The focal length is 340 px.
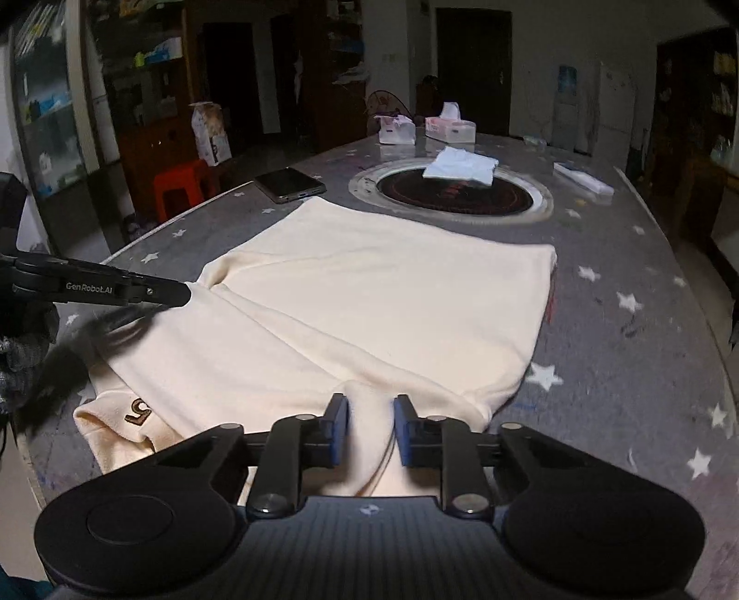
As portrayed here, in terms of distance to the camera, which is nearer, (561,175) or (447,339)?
(447,339)

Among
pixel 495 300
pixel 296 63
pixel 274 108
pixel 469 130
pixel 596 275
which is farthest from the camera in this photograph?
pixel 274 108

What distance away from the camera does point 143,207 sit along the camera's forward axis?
65.96 inches

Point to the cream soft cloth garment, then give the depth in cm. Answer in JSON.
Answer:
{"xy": [369, 296], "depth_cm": 25.2}

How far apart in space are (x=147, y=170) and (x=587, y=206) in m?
2.203

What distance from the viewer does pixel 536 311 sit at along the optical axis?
8.86 inches

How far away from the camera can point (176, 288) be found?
22.7 centimetres

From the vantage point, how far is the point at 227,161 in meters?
2.025

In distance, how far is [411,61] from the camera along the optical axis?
3257mm

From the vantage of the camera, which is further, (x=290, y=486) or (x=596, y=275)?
(x=596, y=275)

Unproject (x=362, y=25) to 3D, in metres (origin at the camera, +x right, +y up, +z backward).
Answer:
(-0.080, 3.575, -3.027)

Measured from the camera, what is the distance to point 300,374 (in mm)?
184

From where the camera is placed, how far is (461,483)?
61 millimetres

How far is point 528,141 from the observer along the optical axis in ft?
2.658

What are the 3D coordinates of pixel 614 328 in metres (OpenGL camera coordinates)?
(0.193, -0.007, -0.220)

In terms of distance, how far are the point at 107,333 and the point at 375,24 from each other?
450.2cm

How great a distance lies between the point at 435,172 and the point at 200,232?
1.252ft

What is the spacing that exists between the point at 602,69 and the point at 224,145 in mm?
4088
